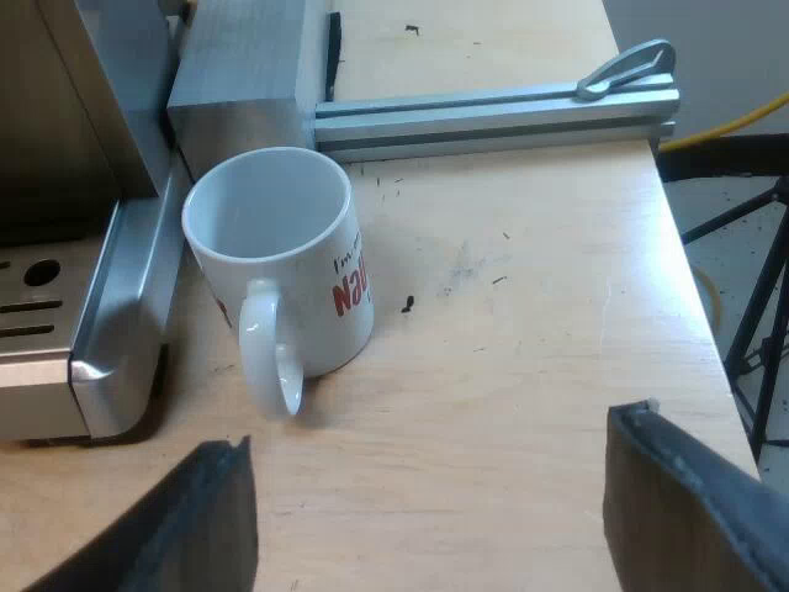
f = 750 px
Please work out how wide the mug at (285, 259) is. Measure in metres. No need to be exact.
0.08
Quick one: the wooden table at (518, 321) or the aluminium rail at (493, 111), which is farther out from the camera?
aluminium rail
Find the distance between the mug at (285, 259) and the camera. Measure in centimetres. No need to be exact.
34
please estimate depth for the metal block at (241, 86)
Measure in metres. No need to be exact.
0.45
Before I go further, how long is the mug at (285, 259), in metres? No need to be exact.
0.12
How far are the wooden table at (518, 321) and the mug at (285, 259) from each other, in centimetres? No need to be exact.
15
